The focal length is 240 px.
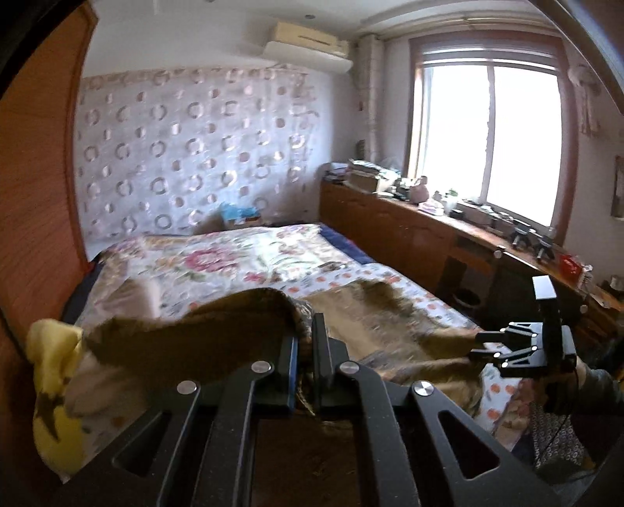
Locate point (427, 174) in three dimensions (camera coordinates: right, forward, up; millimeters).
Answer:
(1079, 1839, 790)

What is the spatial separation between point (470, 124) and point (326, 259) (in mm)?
1598

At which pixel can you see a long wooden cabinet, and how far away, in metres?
(409, 238), 1.584 metres

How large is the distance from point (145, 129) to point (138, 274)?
4.227 feet

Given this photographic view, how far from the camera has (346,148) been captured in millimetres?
2311

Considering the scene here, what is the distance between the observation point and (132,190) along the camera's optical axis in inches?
59.48

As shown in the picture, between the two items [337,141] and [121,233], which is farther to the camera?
[337,141]

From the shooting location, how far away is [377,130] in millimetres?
1990

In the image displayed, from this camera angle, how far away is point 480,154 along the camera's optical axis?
134.7 cm

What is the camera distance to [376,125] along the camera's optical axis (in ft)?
6.43

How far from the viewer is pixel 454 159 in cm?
156.5

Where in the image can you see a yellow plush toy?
[51,390]

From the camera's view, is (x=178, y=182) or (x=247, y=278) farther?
(x=178, y=182)

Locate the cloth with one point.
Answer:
(187, 343)

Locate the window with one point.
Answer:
[488, 132]

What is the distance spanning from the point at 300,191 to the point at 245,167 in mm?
594

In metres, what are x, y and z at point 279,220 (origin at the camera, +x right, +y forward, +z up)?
(-0.249, 2.280, 0.411)

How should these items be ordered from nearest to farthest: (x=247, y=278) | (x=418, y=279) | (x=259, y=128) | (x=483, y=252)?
(x=247, y=278) < (x=483, y=252) < (x=418, y=279) < (x=259, y=128)

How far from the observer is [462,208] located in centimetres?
148.2

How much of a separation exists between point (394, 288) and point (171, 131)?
1.94 meters

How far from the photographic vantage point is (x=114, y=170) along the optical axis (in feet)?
4.46
